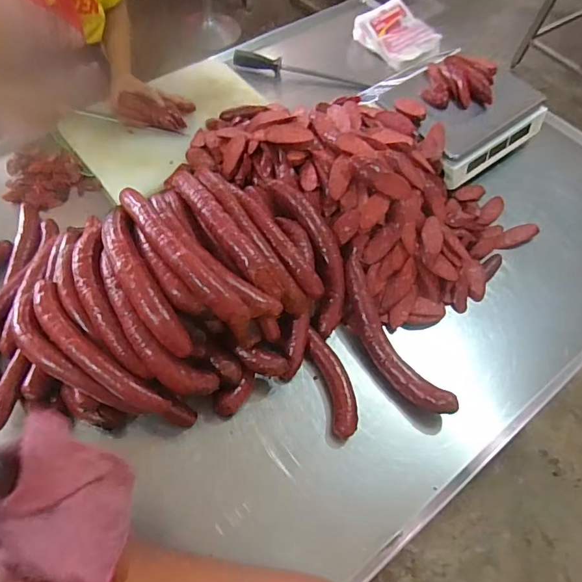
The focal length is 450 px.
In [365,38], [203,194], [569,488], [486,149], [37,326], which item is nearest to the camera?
[37,326]

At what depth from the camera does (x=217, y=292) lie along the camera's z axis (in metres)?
0.602

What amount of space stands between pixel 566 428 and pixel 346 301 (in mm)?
1264

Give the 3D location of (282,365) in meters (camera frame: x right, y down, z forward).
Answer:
(-0.015, 0.120, 0.717)

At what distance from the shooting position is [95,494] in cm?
41.8

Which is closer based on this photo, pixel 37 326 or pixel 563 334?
pixel 37 326

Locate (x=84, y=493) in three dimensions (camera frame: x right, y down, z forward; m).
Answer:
(-0.199, 0.196, 0.411)

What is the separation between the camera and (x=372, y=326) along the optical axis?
0.796 metres

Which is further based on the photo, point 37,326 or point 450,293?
point 450,293

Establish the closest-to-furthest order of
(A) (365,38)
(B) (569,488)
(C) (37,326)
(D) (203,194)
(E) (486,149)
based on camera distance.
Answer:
(C) (37,326), (D) (203,194), (E) (486,149), (A) (365,38), (B) (569,488)

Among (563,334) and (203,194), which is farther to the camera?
(563,334)

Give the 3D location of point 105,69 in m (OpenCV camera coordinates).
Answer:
(-0.445, -0.525, 1.083)

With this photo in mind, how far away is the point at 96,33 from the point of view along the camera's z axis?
1.011 metres

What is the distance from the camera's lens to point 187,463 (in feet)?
2.462

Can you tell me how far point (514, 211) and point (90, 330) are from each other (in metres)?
0.927

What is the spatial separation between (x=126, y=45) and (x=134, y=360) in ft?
2.685

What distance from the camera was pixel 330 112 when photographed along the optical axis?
0.922 m

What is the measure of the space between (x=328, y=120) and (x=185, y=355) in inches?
20.78

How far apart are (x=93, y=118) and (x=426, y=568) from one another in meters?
1.510

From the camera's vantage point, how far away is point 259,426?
0.738m

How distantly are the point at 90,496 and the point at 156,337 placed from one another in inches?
9.18

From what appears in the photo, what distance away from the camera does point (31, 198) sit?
898 millimetres

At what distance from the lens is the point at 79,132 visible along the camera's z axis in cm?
102.0
